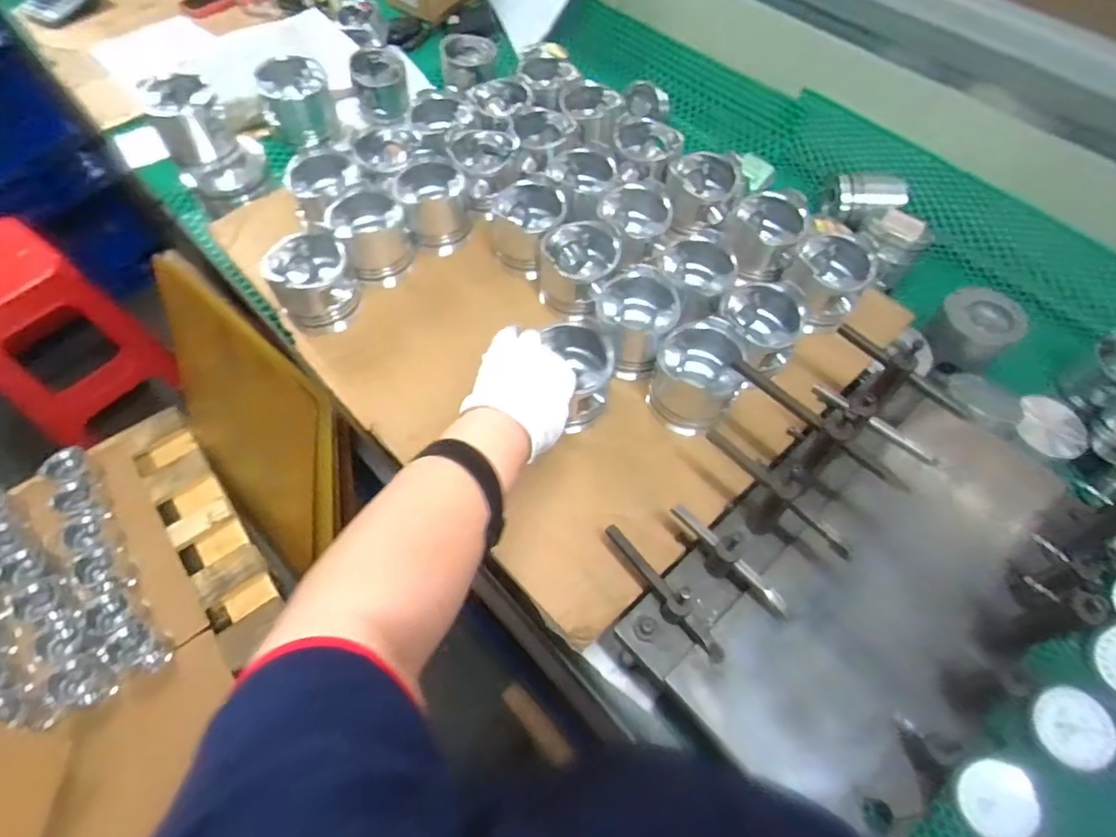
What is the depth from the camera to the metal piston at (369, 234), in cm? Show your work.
Edge pixels: (350, 192), (398, 275)
Physical size across the view ≈ 12.0 cm
Size in the image = √((398 - 350)² + (275 - 192)²) = 96 px
Focal length ≈ 580 px
Distance from the camera = focal length × physical size / size in the image = 580 × 12.0 / 96 = 72.5 cm
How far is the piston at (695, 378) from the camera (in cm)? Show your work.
Edge pixels: (695, 321), (695, 435)
Physical size across the view ≈ 12.2 cm
Size in the image = 435 - 321 = 114 px
Distance from the camera = focal length × physical size / size in the image = 580 × 12.2 / 114 = 62.1 cm
